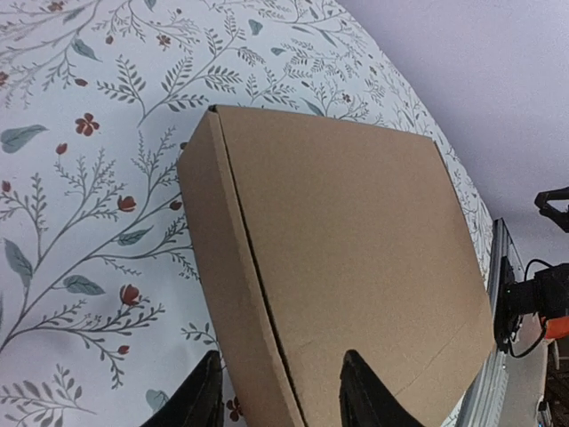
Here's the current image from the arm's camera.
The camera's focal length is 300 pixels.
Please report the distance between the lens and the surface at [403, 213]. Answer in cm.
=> ~20.6 centimeters.
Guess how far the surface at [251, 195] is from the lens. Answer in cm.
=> ~13.9 centimeters.
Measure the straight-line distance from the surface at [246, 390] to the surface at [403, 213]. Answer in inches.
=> ~6.1 inches.
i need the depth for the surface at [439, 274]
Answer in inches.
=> ~8.3 inches.
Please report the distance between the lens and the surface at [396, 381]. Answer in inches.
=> ~5.9 inches.
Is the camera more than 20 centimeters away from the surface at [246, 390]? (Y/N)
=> N.
